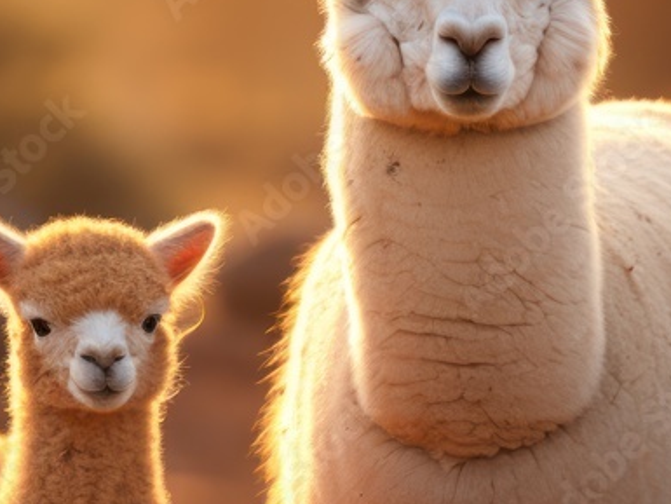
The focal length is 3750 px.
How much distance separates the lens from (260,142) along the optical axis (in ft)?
179

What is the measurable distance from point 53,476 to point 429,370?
861 mm

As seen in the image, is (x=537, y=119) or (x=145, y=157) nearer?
(x=537, y=119)

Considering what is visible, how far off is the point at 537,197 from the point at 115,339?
0.91 meters

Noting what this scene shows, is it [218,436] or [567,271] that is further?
[218,436]

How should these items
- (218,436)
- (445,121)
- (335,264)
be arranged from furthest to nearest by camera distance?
(218,436)
(335,264)
(445,121)

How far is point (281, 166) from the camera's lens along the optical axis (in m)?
48.8

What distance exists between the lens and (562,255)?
302 inches

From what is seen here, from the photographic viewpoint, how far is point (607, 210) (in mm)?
8794

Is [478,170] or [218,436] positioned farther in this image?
[218,436]

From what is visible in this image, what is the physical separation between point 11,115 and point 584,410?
95.3 feet

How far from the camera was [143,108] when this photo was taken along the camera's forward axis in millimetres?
55058

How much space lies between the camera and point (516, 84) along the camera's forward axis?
7.44 meters

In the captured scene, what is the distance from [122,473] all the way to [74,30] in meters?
30.3

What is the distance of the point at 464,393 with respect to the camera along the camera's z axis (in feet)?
24.7

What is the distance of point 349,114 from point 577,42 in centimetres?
67

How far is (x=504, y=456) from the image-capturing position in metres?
7.60

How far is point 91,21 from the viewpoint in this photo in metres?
38.5

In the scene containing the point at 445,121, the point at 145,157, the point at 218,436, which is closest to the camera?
the point at 445,121

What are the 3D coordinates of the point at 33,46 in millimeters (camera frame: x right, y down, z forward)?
(-2979, -2034, 36963)

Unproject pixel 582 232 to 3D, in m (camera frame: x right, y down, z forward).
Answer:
(0.51, -0.04, 7.80)

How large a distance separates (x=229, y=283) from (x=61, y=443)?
2277cm

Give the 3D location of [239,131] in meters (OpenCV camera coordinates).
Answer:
(-1.43, -1.79, 55.95)
